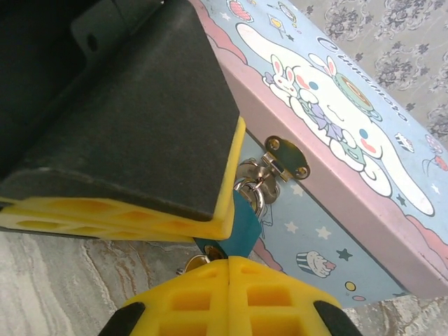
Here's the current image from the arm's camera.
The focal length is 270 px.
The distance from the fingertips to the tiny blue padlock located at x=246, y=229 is 2 centimeters.
